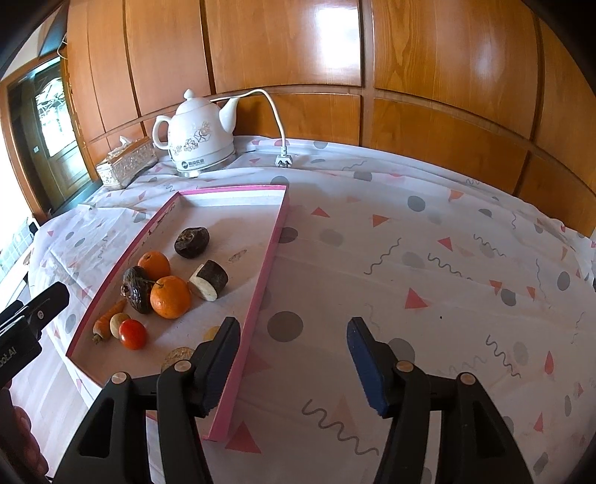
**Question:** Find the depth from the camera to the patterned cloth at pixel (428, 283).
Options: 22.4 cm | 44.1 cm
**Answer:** 22.4 cm

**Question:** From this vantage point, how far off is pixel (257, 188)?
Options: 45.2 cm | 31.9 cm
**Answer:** 31.9 cm

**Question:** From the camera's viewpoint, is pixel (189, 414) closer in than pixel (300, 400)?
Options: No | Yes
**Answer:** Yes

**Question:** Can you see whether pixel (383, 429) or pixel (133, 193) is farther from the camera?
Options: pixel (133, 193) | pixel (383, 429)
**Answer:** pixel (133, 193)

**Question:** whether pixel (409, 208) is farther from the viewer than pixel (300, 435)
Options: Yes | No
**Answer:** Yes

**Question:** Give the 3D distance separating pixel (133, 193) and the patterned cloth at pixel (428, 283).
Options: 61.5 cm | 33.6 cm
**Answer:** 61.5 cm

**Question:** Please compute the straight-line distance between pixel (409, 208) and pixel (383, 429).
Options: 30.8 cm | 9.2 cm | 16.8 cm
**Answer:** 30.8 cm

